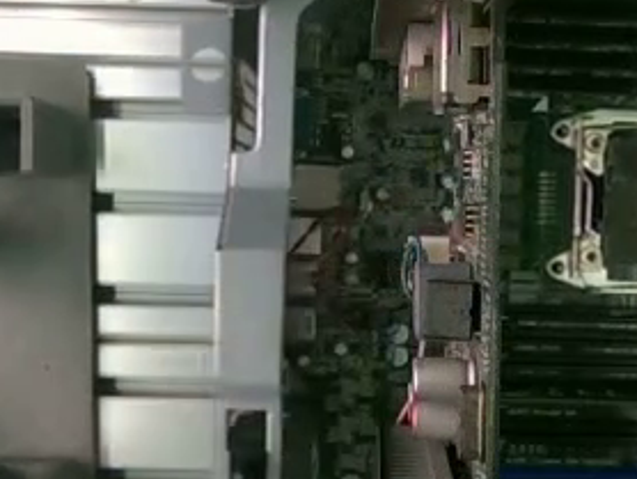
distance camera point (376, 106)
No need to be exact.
Approx. 37 centimetres.
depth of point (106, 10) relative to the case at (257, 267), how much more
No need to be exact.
Approx. 17 centimetres.
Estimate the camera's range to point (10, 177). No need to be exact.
Approx. 39 centimetres.
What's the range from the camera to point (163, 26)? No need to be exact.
Approx. 39 centimetres.
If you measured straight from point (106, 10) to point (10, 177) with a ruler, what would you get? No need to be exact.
Approx. 8 centimetres.
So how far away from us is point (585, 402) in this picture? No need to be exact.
Approx. 36 centimetres.
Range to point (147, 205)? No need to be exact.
Approx. 39 centimetres.
